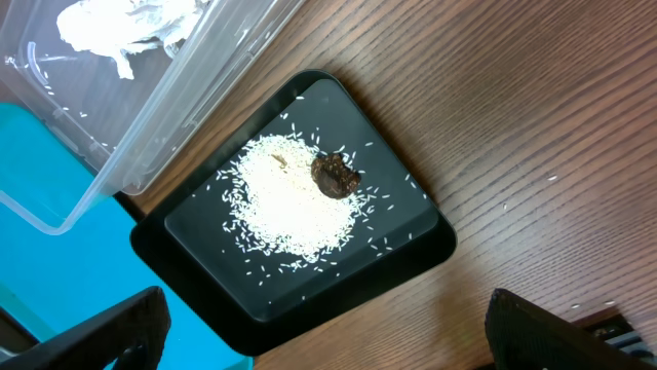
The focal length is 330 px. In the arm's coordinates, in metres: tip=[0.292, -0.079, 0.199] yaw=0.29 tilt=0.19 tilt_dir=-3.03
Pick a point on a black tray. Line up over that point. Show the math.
Black tray: pixel (259, 313)
Going straight down, the gripper lands at: (372, 133)
Offset right in the image ≈ -0.117 m
Offset up in the image ≈ -0.220 m
Image right, in the arm's axes = (cos(yaw), sin(yaw)) = (cos(0.29), sin(0.29)) = (0.958, 0.286)
Image up, in the arm's axes = (-sin(yaw), cos(yaw)) = (-0.286, 0.958)
Move = offset right * image right + offset up * image up = -0.117 * (0.958, 0.286) + (-0.220) * (-0.286, 0.958) = (-0.049, -0.244) m
Goal = tip + move = (0.292, -0.079) + (-0.049, -0.244) = (0.243, -0.323) m
Length of the move = sqrt((-0.049)^2 + (-0.244)^2) = 0.249 m
Lined up before the move (within 0.02 m)? 0.249 >= 0.02, so no
